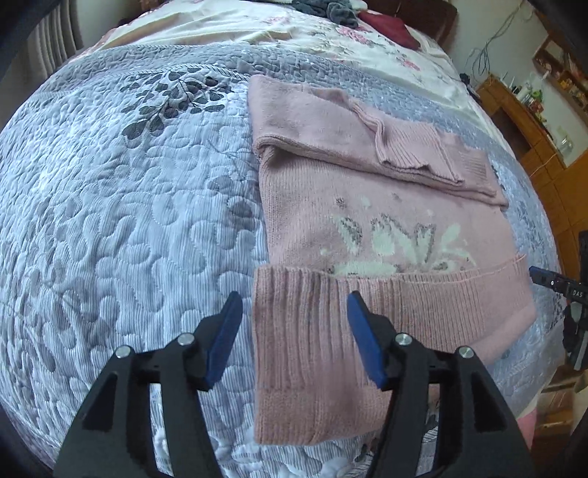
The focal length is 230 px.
**Which one is deeper in the image, the spot at 405,305 or the spot at 369,164?**
Farther: the spot at 369,164

**camera to the spot at 263,370 distance pls
Report lengths in m.**
Approximately 0.12 m.

**From the camera, how far is the spot at 197,250 in m?**
Estimated at 0.15 m.

**closer to camera: the spot at 479,294 or the spot at 286,413?**
The spot at 286,413 is the nearer one.

**Estimate the true distance between the spot at 369,164 and the spot at 197,250. Report lengths in m.**
~0.21 m

